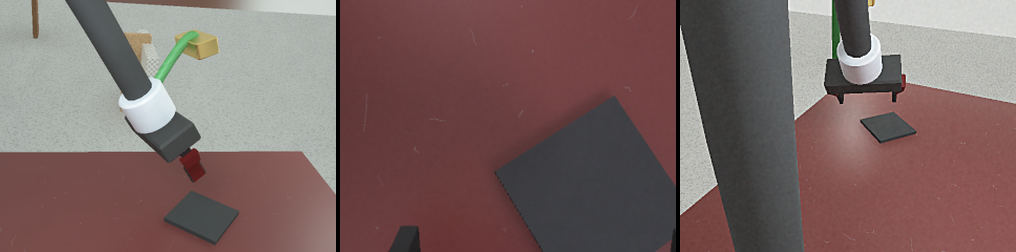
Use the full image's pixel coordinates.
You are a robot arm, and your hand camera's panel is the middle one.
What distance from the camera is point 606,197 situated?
0.755ft

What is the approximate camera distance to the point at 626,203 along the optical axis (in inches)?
9.09

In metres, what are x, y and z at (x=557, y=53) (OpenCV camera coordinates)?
(0.031, -0.046, 0.248)

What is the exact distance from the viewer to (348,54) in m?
0.234

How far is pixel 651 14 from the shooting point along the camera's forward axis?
0.852 ft

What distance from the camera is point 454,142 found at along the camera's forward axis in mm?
233

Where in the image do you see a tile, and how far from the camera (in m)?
[594,199], 0.229 m

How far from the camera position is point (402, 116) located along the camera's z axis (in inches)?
9.13

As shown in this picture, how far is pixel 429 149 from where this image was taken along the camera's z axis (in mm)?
231

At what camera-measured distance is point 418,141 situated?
0.757ft
